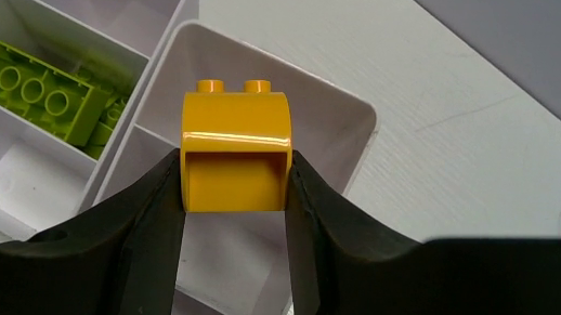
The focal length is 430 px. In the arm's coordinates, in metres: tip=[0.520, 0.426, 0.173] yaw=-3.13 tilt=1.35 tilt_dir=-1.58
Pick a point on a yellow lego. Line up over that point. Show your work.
Yellow lego: pixel (236, 149)
Going straight down, the gripper lands at: (236, 160)
Error right in the picture ≈ -0.001 m
Error up in the picture ≈ -0.005 m (measured parallel to the ground, though from here the point appears above the landing spot)
Picture right, in the arm's axes = (cos(yaw), sin(yaw)) = (cos(-3.13), sin(-3.13)) = (-1.000, -0.012)
Picture up, in the arm's axes = (-sin(yaw), cos(yaw)) = (0.012, -1.000)
Move = error right × picture right + error up × picture up = -0.001 × (-1.000, -0.012) + (-0.005) × (0.012, -1.000) = (0.001, 0.005) m
Goal = tip + move = (0.520, 0.426) + (0.001, 0.005) = (0.521, 0.431) m
Distance to move = √(0.001² + 0.005²) = 0.005 m
Lined up before the move (within 0.02 m)? 0.005 < 0.02, so yes
